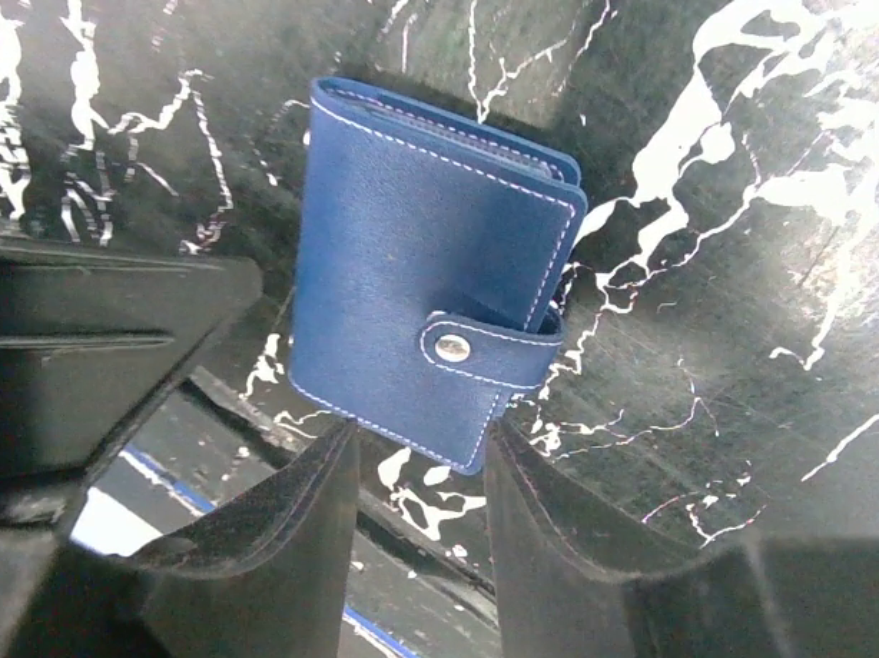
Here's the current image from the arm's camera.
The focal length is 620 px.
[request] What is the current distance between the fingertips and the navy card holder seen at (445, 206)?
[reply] 5.5 centimeters.
